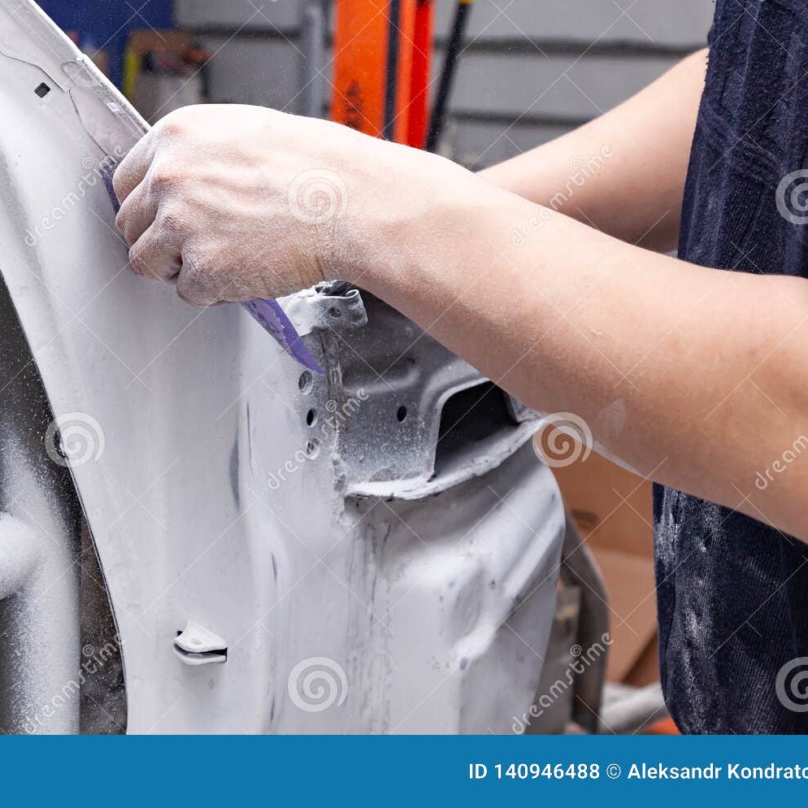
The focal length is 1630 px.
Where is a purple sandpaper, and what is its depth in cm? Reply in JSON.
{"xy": [258, 313], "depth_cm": 95.9}
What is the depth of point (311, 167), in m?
0.862
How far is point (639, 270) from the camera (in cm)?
82.3
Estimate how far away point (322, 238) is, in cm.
85.5
